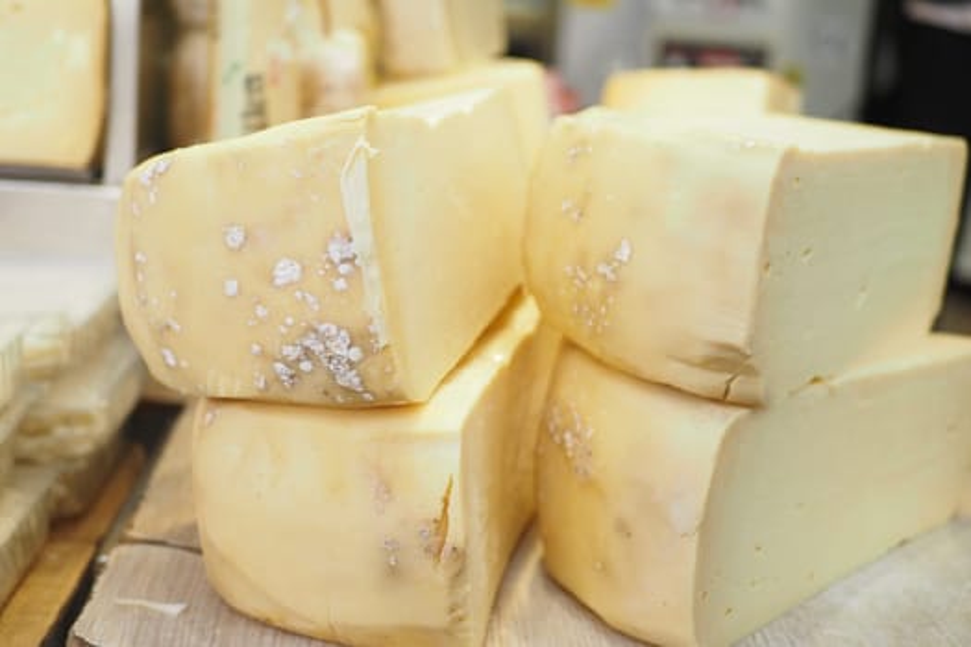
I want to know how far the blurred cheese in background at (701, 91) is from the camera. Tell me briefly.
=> The camera sees the blurred cheese in background at (701, 91) at a depth of 1010 mm.
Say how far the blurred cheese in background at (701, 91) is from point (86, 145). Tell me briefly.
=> The straight-line distance between the blurred cheese in background at (701, 91) and point (86, 145) is 377 mm.
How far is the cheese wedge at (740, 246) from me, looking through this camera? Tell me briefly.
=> The estimated depth of the cheese wedge at (740, 246) from the camera is 708 mm.
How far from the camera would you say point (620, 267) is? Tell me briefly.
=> Seen from the camera, point (620, 267) lies at a depth of 742 mm.
